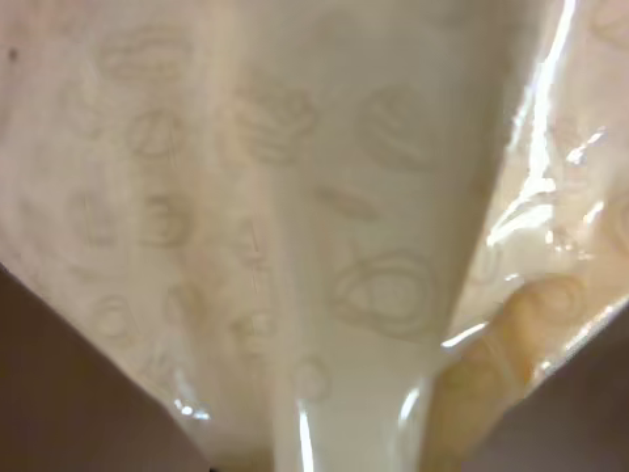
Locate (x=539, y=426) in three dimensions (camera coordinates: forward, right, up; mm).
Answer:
(272, 149, -126)

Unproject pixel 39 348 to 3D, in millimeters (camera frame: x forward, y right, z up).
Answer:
(339, -213, -87)

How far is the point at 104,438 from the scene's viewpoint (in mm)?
312

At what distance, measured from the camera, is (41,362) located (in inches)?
13.22

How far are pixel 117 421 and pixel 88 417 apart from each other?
23mm

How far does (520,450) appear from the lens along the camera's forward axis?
27.0 cm

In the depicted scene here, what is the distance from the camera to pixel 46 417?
32.3 cm

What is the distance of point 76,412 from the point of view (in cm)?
32.1

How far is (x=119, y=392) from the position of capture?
320mm

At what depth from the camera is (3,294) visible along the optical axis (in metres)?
0.357

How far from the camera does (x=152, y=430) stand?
30.9cm

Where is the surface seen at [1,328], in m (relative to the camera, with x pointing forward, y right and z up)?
(0.349, -0.248, -0.074)

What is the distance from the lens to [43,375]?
1.091 feet
